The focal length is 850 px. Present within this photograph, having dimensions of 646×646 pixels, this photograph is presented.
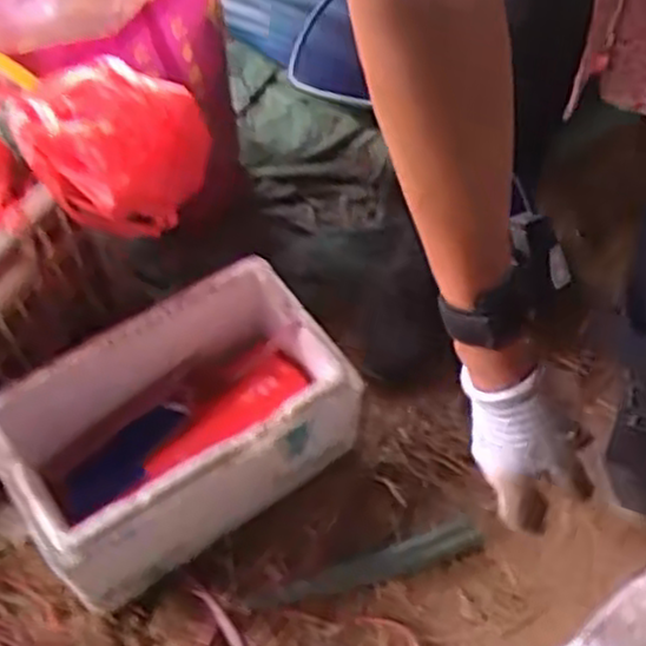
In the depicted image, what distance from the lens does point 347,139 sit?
1.081m

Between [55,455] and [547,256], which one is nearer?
[547,256]

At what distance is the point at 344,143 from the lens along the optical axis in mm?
1079

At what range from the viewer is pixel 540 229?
20.03 inches

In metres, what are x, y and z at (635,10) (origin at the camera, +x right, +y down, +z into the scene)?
(0.224, -0.224, 0.592)

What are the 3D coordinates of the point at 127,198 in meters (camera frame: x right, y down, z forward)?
(-0.149, -0.095, 0.661)

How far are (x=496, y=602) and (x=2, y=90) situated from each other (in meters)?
0.631

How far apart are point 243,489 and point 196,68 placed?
43.7 cm

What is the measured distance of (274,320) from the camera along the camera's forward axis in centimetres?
79.7

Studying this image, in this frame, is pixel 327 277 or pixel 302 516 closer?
pixel 302 516

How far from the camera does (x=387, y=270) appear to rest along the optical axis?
37.89 inches

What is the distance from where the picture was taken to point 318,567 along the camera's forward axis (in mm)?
796

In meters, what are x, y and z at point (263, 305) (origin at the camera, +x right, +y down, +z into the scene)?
(-0.059, -0.017, 0.848)

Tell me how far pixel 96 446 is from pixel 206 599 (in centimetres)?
17.8

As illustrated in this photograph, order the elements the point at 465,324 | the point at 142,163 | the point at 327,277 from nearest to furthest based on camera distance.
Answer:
1. the point at 465,324
2. the point at 142,163
3. the point at 327,277

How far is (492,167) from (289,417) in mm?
345

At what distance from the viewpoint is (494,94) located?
428mm

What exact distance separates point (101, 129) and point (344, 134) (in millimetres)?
530

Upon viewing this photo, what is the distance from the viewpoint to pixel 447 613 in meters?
0.785

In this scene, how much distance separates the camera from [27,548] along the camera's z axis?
82.8 centimetres

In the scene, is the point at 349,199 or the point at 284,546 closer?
the point at 284,546

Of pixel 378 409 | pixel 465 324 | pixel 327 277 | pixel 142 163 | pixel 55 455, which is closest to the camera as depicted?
pixel 465 324

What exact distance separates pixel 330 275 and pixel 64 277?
12.01 inches
